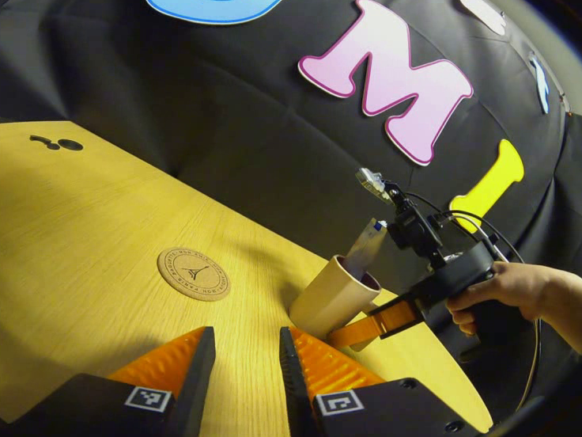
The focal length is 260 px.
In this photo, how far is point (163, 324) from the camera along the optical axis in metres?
0.167

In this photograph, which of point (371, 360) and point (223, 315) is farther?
point (371, 360)

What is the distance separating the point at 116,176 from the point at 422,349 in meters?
0.688

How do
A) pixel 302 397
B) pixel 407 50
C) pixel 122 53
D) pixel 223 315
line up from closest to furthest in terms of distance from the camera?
1. pixel 302 397
2. pixel 223 315
3. pixel 122 53
4. pixel 407 50

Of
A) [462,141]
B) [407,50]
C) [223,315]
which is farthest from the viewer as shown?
[462,141]

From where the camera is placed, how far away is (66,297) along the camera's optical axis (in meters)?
0.120

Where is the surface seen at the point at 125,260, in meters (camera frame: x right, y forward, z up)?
(-0.157, 0.203, -0.047)

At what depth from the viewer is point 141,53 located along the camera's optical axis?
1.082 ft

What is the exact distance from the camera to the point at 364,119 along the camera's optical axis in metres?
0.446

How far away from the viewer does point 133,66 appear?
0.344 m

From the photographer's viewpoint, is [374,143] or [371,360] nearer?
[371,360]

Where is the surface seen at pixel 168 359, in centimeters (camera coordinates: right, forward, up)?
(-5.4, 9.1, -7.5)

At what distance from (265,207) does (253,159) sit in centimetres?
12.9

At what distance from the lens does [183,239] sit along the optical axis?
1.010 ft

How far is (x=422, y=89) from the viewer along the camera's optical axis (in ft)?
1.381

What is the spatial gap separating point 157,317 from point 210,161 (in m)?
0.396

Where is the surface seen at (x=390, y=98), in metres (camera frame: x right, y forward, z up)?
(0.206, 0.425, 0.265)

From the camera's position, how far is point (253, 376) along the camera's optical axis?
0.169 metres

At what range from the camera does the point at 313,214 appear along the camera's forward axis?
1.864ft

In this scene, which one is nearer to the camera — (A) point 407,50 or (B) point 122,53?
(B) point 122,53

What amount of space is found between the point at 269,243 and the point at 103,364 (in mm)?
401

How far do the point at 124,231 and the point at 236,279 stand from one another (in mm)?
150

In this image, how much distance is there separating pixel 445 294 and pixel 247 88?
45.7 cm
